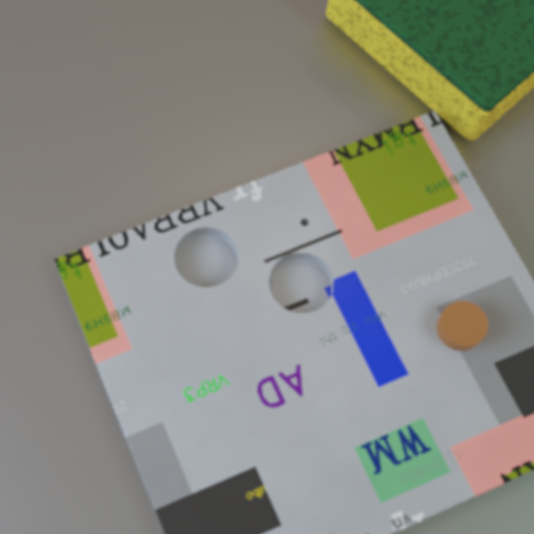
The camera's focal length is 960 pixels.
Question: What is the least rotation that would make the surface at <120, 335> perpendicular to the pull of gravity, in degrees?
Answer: 0 degrees

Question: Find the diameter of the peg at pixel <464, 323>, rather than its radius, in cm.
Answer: 2.2 centimetres

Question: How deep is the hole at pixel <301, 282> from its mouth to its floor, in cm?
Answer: 0.8 centimetres

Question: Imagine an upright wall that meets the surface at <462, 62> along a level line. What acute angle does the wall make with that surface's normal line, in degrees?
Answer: 0 degrees

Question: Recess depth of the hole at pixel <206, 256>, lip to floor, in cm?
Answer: 0.9 centimetres

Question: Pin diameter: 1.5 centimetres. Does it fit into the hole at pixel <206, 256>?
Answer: yes

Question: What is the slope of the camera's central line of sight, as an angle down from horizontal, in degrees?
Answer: 69 degrees

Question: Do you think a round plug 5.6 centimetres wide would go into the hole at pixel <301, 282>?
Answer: no

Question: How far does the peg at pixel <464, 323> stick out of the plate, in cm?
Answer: 0.9 centimetres

